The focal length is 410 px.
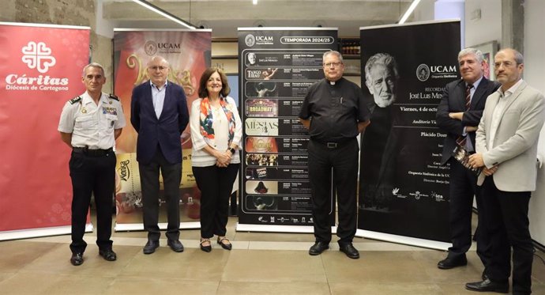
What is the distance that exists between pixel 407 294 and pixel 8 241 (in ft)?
12.4

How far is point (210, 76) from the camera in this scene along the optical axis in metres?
3.76

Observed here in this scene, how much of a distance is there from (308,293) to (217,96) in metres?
1.95

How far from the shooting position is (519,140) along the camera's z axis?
8.55 feet

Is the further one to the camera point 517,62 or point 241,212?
point 241,212

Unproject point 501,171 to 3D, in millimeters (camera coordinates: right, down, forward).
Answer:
(1513, 157, 2713)

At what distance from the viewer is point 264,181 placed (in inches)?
179

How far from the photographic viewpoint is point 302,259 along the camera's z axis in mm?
3656

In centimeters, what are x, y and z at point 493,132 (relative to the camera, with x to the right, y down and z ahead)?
(150, -10, 279)

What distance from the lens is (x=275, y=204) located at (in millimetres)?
4547

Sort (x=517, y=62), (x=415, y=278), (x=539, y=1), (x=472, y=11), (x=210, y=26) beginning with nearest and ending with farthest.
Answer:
(x=517, y=62) → (x=415, y=278) → (x=539, y=1) → (x=472, y=11) → (x=210, y=26)

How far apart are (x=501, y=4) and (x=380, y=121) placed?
6.17ft

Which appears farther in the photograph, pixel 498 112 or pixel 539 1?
pixel 539 1

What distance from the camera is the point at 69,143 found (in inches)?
139

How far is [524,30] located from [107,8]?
256 inches

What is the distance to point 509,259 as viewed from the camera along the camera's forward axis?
2943 millimetres

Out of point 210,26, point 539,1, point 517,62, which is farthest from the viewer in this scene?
point 210,26

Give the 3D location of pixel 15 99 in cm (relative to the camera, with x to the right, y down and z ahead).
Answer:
(-257, -48, 411)

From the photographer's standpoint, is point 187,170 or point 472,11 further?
point 472,11

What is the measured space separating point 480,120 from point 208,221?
8.05 feet

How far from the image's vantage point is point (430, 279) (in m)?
3.21

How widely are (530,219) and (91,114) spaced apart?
4272mm

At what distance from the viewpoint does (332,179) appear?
14.6 ft
